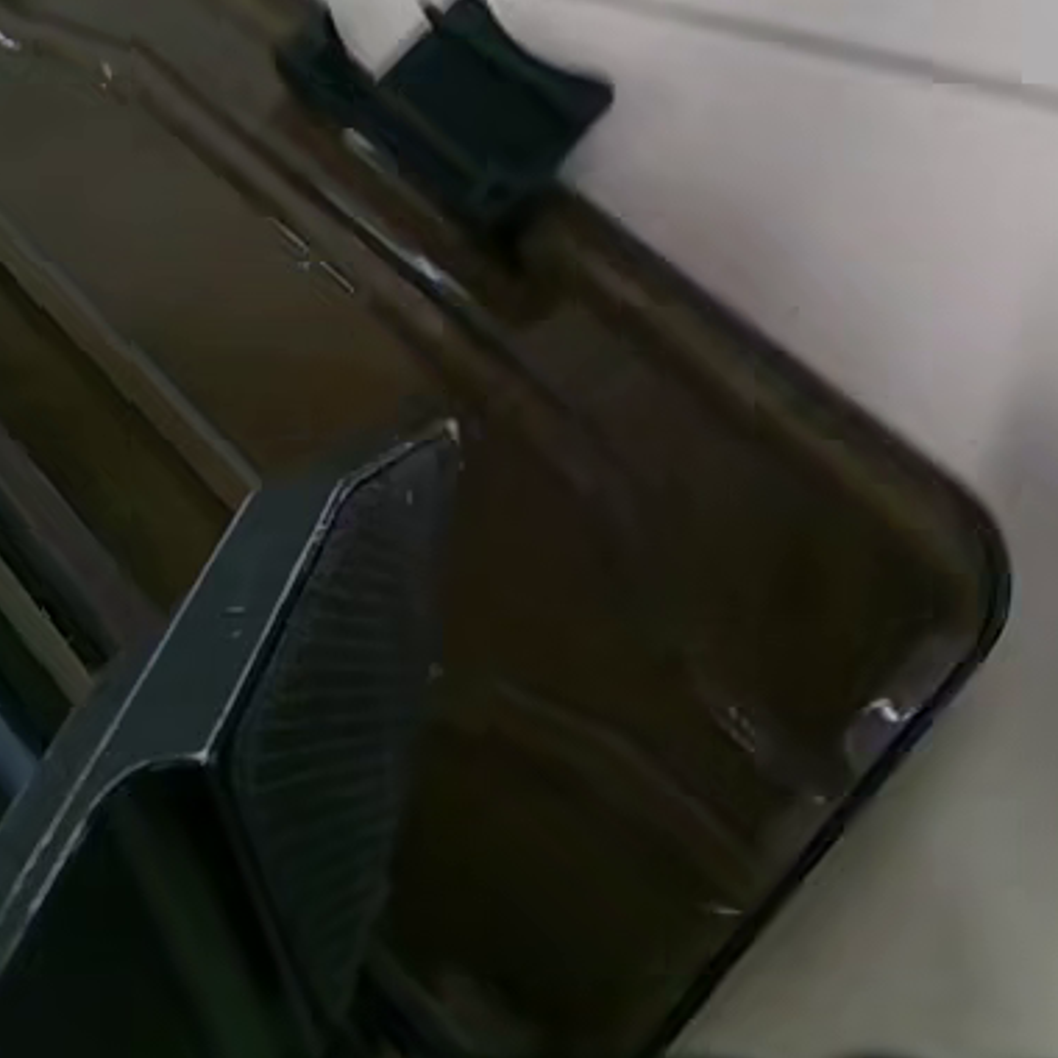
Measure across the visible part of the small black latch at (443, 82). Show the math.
Real size ≈ 2.6 cm
Endpoints: (390, 154), (492, 18)
Apparent size = √((492 - 390)² + (154 - 18)²) = 170 px
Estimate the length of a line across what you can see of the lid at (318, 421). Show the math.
Real size ≈ 8.9 cm
Endpoints: (45, 670), (568, 195)
Apparent size = √((568 - 45)² + (670 - 195)²) = 707 px
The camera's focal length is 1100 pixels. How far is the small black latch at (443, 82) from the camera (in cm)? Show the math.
Depth = focal length · real size / apparent size = 1100 · 2.6 / 170 = 16.8 cm
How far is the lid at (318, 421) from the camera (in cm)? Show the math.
Depth = focal length · real size / apparent size = 1100 · 8.9 / 707 = 13.8 cm
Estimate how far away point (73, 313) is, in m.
0.159
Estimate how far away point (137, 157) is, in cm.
17.6
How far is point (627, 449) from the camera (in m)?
0.139
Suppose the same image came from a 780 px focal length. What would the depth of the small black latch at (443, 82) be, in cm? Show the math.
Depth = focal length · real size / apparent size = 780 · 2.6 / 170 = 11.9 cm
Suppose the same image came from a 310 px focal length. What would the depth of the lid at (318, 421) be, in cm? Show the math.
Depth = focal length · real size / apparent size = 310 · 8.9 / 707 = 3.9 cm
